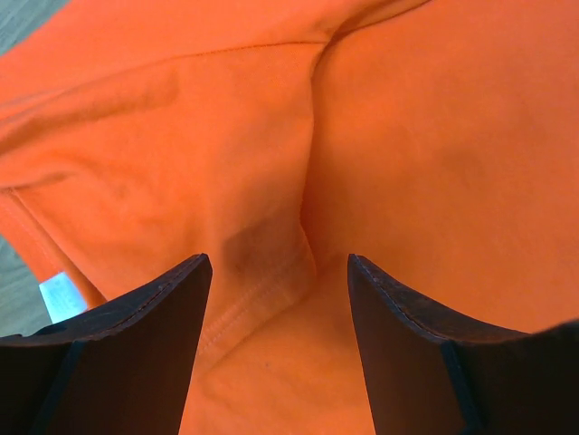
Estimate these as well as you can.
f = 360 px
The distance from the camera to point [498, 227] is 148 mm.
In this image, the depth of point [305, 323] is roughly 178 mm.
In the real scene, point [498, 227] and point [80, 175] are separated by 202 mm, point to point.
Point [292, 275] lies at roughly 174 mm from the camera.
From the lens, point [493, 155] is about 143 mm away.
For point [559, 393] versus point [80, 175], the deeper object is point [80, 175].
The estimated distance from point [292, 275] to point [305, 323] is 27 mm.
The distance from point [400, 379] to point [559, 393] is 45 mm.
